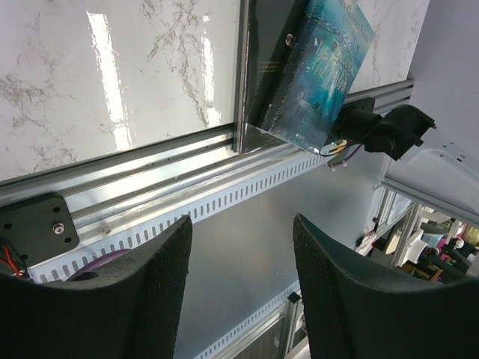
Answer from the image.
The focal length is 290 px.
Q: What lateral correction lines the TCP up with the fantasy book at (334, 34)? Give it in metres.
A: Right by 0.128 meters
Q: what depth is the fantasy book at
Give it in metres.
A: 0.402 meters
